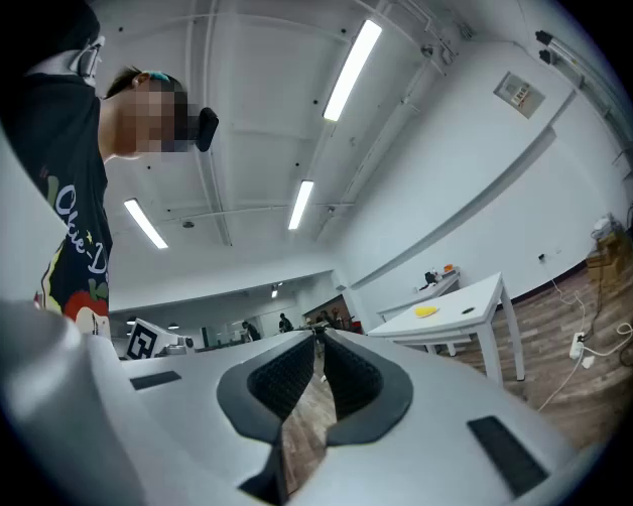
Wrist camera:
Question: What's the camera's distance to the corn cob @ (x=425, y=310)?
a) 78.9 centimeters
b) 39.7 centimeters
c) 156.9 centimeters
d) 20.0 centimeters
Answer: a

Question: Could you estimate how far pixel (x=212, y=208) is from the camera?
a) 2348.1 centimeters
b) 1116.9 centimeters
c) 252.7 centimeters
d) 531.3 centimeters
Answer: c

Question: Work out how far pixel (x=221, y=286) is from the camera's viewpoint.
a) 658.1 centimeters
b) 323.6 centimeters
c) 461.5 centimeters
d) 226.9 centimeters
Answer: b

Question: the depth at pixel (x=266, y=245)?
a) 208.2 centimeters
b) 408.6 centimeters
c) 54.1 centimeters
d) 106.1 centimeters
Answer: b

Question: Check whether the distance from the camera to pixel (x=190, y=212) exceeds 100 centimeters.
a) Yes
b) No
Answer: a

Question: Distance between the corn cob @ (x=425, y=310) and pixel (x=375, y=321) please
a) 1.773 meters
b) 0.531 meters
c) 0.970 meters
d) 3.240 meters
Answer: d

